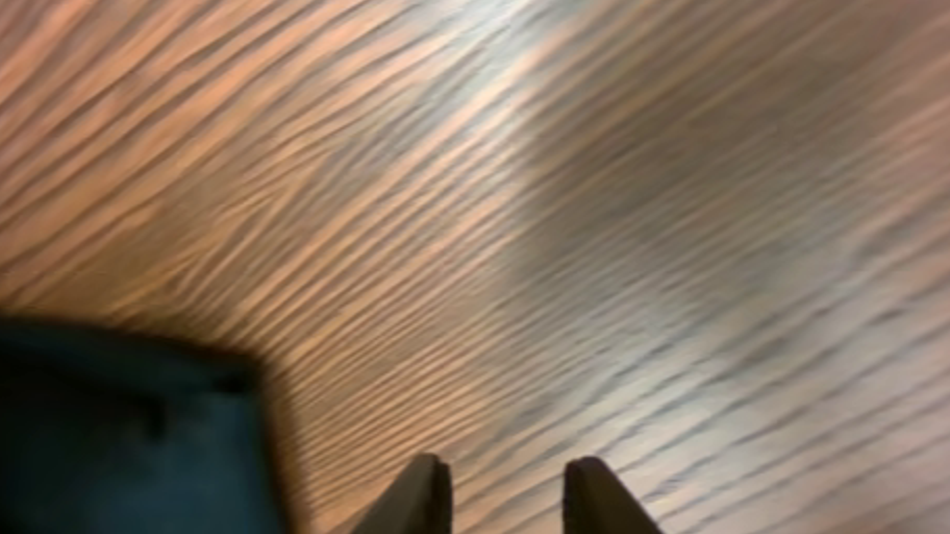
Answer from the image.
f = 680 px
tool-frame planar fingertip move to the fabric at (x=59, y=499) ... 16.1 cm left, 11.3 cm down
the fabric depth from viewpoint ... 24.1 cm
